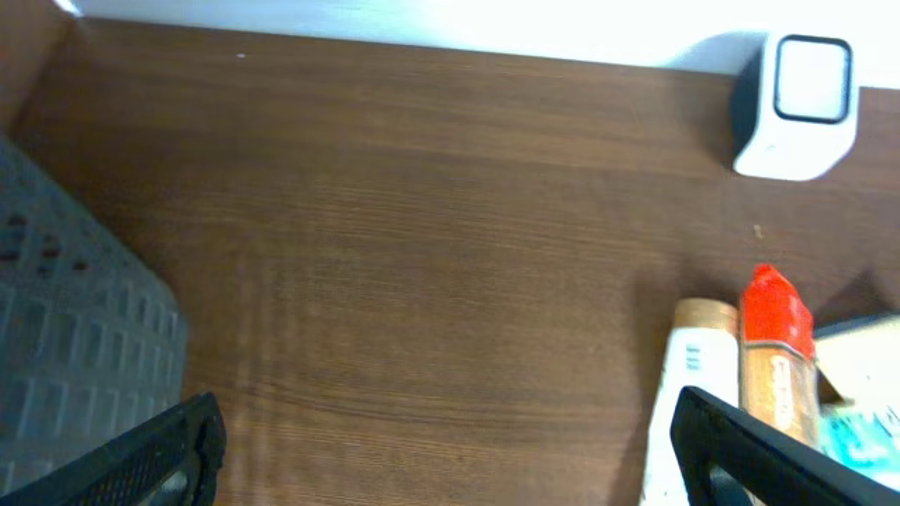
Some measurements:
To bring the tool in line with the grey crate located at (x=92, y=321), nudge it left.
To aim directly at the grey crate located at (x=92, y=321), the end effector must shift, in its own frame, down.
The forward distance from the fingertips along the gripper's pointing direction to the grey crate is 15 centimeters.
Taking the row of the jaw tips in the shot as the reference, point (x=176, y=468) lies below it.
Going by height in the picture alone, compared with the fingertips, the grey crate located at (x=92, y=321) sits higher.
